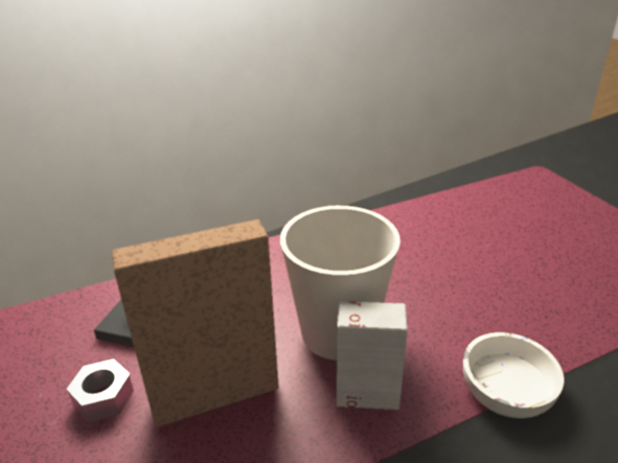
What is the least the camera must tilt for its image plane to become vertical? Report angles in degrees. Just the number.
34
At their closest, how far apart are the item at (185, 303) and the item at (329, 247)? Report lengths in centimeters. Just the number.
2.0
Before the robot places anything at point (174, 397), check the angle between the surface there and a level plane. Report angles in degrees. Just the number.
90
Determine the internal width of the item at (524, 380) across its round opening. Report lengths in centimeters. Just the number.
5.7
